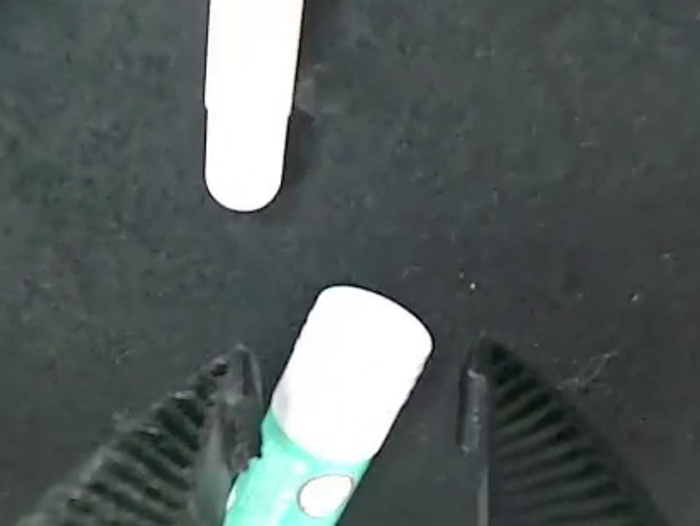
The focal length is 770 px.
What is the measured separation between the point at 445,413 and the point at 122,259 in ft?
0.212

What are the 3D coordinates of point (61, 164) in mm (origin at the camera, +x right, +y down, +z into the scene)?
(-45, -15, 118)

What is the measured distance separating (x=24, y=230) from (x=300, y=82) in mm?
50

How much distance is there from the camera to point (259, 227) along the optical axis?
124 millimetres

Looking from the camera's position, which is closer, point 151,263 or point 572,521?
point 572,521

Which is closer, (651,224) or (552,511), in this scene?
(552,511)

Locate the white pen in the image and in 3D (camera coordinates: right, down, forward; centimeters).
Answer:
[254,29], at (-1.3, -3.1, 10.4)

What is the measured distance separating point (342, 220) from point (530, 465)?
4.8cm

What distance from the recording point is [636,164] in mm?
123

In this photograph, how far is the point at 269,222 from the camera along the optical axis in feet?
0.406

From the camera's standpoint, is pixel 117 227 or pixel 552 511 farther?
pixel 117 227

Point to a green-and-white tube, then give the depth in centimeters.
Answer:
(317, 469), 11.8 centimeters

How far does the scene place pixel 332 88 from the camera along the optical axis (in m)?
0.115

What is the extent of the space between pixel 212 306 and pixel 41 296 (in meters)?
0.028

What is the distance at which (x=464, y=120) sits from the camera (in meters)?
0.118

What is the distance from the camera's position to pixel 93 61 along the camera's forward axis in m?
0.112

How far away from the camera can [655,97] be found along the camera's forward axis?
0.389 feet

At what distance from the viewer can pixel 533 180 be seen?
0.123 m

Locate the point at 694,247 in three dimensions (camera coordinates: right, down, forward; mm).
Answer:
(57, -2, 130)
